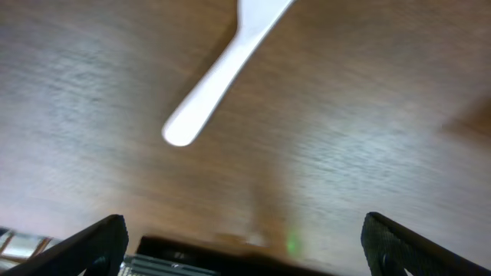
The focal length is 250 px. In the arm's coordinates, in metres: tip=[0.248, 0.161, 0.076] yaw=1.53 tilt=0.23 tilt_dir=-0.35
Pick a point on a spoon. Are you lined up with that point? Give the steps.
Spoon: pixel (259, 12)
Going straight down, the gripper lands at: (255, 107)
Offset right in the picture ≈ 0.001 m
Offset up in the picture ≈ 0.058 m
Picture right, in the arm's axes = (cos(yaw), sin(yaw)) = (cos(1.53), sin(1.53)) = (0.041, 0.999)
Picture up, in the arm's axes = (-sin(yaw), cos(yaw)) = (-0.999, 0.041)
Move = offset right × picture right + offset up × picture up = 0.001 × (0.041, 0.999) + 0.058 × (-0.999, 0.041) = (-0.058, 0.003) m
Goal = tip + move = (0.248, 0.161) + (-0.058, 0.003) = (0.190, 0.164) m
Distance to move = √((-0.058)² + 0.003²) = 0.058 m
Lined up (within 0.02 m)? 0.058 ≥ 0.02, so no
